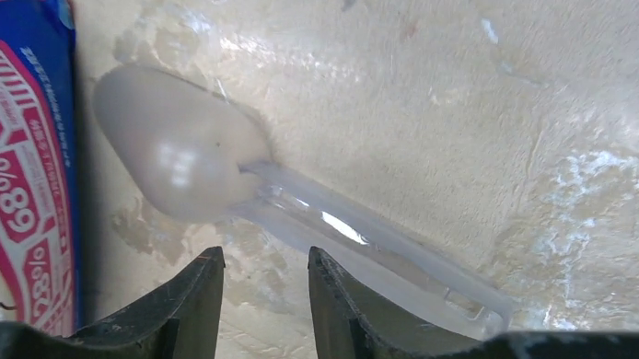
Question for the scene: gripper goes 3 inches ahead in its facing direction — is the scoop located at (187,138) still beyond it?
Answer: nope
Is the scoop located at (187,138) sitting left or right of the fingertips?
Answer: left
